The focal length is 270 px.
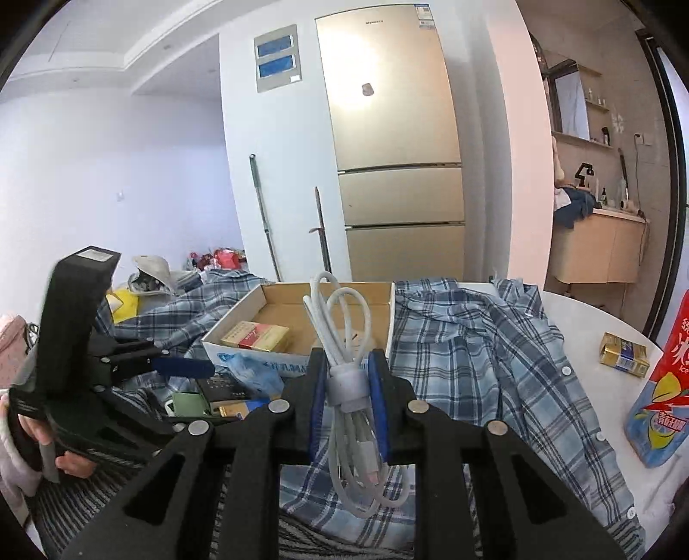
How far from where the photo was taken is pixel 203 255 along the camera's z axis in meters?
3.02

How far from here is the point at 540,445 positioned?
0.14 meters

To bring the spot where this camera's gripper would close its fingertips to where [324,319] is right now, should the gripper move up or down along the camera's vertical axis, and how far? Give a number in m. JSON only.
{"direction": "up", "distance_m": 0.022}

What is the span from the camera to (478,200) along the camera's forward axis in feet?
4.67

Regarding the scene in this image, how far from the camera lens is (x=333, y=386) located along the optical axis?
10.8cm

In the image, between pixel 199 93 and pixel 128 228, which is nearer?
pixel 128 228

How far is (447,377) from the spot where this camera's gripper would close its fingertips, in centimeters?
19.6

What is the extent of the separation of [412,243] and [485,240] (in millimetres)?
715

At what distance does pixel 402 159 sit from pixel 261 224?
1.19 metres

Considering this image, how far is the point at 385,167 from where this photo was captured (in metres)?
1.01

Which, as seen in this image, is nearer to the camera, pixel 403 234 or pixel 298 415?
pixel 298 415

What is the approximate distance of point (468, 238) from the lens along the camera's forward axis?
1.53 m

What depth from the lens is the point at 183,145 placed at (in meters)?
2.46

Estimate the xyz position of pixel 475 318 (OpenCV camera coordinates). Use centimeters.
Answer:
(18.4, 4.3, 33.5)

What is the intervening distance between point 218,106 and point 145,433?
416.8 centimetres

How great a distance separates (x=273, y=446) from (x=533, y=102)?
142.5 cm

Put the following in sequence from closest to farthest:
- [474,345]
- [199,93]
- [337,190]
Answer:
[474,345] → [337,190] → [199,93]

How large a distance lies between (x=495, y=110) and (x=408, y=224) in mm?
785

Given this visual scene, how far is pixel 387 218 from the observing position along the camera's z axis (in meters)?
1.10

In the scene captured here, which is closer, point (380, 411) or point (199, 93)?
point (380, 411)

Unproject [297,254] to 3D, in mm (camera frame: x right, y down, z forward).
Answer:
(-324, -235, 1860)

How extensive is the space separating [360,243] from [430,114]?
652mm

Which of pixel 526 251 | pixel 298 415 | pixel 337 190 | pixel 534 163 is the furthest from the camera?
pixel 337 190

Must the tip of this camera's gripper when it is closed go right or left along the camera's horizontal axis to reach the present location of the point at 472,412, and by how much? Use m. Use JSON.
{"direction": "right", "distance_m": 0.126}

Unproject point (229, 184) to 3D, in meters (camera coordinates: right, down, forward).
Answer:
(-1.617, -1.475, 3.321)

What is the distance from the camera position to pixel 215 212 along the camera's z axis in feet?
10.38

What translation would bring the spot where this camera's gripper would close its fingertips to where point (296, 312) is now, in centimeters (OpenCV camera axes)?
(-8.1, 0.5, 31.9)
